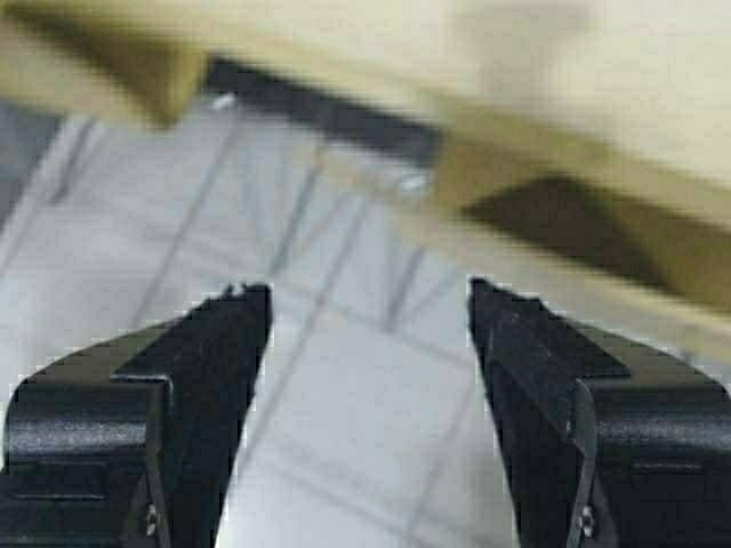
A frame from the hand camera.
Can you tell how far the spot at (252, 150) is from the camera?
125.7 centimeters

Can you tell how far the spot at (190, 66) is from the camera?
85.4 centimeters

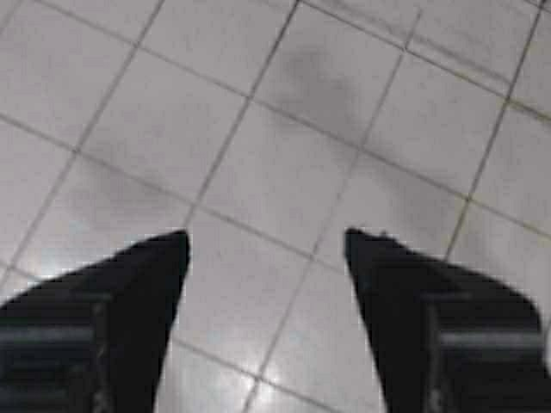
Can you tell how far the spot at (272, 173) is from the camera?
125.6 centimeters

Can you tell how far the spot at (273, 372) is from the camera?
119.4 centimeters

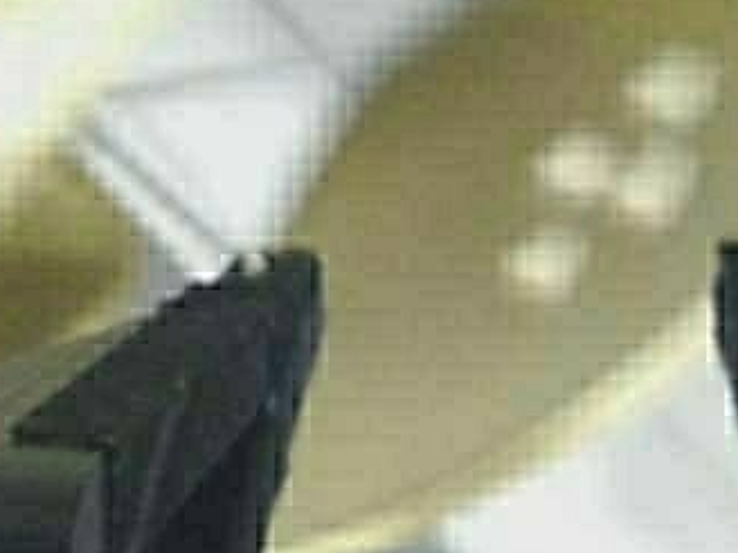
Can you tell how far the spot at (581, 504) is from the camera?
135.8 centimeters

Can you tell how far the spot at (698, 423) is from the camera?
124.6 centimeters

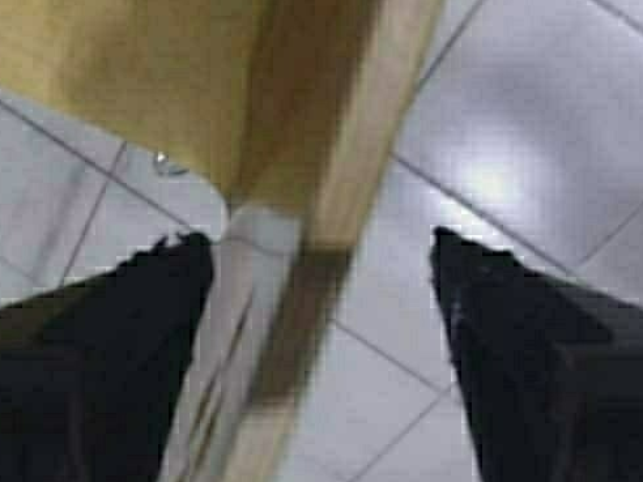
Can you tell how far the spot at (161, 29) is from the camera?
55.3 centimeters

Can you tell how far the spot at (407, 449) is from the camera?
126.5 centimeters

